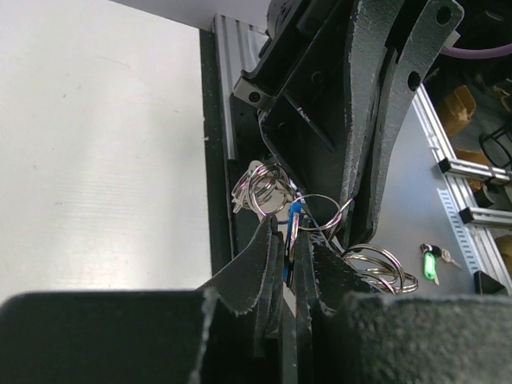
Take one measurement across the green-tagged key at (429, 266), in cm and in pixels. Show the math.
True size ~ 4.8 cm
Endpoints: (427, 252), (431, 279)
Size in pixels = sqrt((431 - 427)**2 + (279 - 252)**2) = 27 px
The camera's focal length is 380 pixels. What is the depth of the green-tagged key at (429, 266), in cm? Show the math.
Depth = focal length * true size / size in pixels = 380 * 4.8 / 27 = 67.6 cm
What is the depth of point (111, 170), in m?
0.454
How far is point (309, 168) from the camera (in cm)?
16.9
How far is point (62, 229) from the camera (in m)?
0.392
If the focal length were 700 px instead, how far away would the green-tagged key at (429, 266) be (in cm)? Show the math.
Depth = focal length * true size / size in pixels = 700 * 4.8 / 27 = 124.4 cm
